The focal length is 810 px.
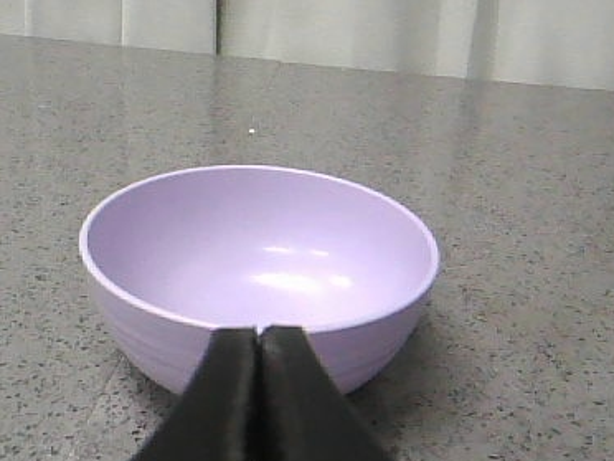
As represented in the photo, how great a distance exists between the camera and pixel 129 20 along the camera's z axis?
76.8cm

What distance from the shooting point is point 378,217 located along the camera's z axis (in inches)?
13.72

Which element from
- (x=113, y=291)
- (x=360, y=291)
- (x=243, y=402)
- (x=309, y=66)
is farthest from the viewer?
(x=309, y=66)

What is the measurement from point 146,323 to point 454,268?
0.670 feet

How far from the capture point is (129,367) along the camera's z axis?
32.4 cm

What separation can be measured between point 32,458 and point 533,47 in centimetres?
61.5

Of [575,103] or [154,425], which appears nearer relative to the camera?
[154,425]

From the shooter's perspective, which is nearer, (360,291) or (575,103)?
(360,291)

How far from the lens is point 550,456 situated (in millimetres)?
301

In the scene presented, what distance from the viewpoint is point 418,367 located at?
0.340 m

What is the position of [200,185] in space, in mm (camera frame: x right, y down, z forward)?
(-48, -20, 360)

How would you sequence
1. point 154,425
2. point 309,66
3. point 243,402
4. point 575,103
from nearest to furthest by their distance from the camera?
point 243,402 → point 154,425 → point 575,103 → point 309,66

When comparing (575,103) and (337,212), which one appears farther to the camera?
(575,103)

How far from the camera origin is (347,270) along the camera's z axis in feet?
1.163

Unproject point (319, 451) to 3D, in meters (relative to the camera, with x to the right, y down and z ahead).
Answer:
(0.001, 0.022, 0.085)

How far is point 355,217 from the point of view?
1.171ft

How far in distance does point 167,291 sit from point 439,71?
1.612 ft

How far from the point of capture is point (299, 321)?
1.126 ft

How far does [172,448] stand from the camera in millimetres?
84

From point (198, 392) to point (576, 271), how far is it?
0.367 meters

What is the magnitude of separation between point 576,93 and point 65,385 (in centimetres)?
56.9

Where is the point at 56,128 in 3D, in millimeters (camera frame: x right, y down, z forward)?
(-176, -72, 563)

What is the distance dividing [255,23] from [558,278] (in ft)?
1.472
